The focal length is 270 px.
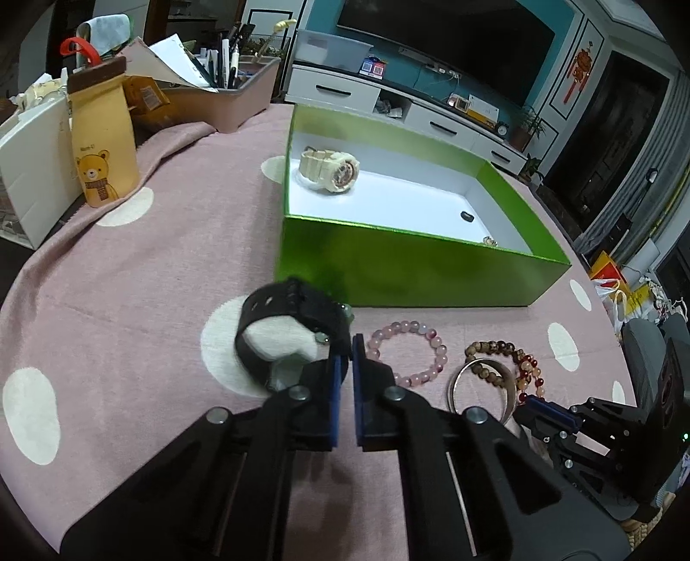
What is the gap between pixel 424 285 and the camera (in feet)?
0.585

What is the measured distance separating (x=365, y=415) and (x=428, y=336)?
0.127 m

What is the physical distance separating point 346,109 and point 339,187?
1.640 meters

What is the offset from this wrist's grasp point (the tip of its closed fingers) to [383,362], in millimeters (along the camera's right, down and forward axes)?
(25, 23, 35)

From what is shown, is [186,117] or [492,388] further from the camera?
[186,117]

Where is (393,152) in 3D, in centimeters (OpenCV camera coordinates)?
(6.0, -15.1, 30.3)

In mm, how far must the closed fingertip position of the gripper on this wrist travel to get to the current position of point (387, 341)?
57

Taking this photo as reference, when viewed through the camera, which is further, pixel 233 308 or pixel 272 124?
pixel 272 124

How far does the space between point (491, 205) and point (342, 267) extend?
0.277 meters

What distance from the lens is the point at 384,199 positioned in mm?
291

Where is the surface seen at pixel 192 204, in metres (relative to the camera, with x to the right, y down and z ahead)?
(-0.138, -0.063, 0.207)

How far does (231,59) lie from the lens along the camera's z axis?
0.271 m

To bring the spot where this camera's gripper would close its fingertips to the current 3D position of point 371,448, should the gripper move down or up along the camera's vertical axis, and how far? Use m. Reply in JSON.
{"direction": "down", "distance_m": 0.018}

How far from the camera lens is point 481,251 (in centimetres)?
15.5

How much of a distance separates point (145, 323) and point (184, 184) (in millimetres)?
153

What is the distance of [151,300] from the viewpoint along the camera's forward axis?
0.466 feet

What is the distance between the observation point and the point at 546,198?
7.211ft

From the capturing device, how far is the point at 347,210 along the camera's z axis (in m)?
0.258

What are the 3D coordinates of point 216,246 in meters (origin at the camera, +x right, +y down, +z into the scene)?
(-0.099, -0.021, 0.187)

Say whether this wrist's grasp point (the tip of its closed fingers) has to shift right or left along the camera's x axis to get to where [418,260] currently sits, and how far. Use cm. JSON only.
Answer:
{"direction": "right", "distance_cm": 4.5}

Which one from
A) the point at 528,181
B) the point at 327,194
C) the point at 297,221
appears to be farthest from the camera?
the point at 528,181

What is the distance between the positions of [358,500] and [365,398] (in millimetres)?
86

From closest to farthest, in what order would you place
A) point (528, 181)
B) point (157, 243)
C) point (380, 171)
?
point (157, 243) < point (380, 171) < point (528, 181)

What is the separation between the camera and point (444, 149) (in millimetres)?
304

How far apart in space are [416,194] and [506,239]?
13.1 cm

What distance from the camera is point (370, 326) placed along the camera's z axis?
18.2cm

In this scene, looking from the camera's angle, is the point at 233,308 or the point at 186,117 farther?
the point at 186,117
